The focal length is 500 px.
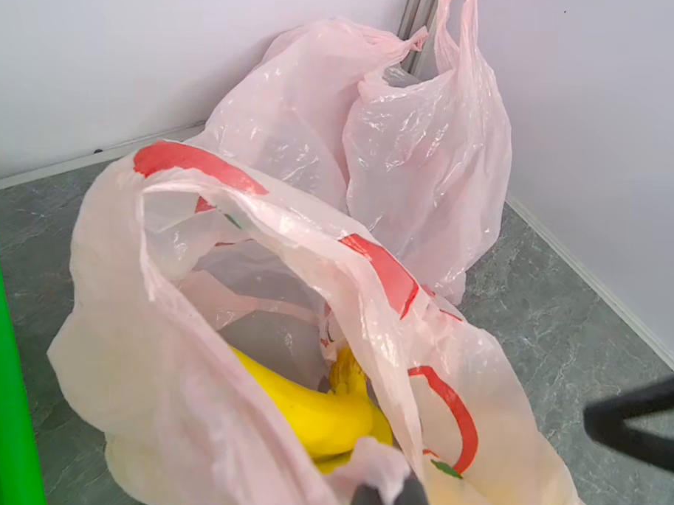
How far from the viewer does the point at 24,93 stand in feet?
1.53

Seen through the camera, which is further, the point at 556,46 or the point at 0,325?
the point at 556,46

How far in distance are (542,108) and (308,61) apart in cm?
29.7

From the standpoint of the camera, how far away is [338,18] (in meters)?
0.61

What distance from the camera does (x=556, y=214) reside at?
626 mm

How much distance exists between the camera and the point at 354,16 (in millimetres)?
629

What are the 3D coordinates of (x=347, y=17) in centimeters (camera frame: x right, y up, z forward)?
(1.6, 28.2, 62.3)

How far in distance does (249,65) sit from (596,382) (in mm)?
500

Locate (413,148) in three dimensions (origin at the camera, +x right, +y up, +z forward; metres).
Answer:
(0.078, 0.098, 0.486)

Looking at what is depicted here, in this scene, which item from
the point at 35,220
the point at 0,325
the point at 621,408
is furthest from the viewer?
the point at 35,220

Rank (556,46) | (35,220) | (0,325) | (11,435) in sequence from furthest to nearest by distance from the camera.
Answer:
1. (556,46)
2. (35,220)
3. (0,325)
4. (11,435)

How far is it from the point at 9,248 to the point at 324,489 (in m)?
0.46

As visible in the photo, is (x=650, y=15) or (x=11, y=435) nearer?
(x=11, y=435)

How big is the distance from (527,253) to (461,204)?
14.7 centimetres

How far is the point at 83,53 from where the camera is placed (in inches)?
18.58

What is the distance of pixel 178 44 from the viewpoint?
1.701 feet

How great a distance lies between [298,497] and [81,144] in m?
0.53

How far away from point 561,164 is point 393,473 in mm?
593

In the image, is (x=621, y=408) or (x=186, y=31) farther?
(x=186, y=31)

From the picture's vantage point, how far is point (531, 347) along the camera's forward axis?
495 mm

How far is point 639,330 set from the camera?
0.54 metres

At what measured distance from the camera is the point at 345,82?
53.6cm

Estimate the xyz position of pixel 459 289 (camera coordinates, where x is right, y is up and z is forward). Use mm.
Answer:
(118, -32, 467)
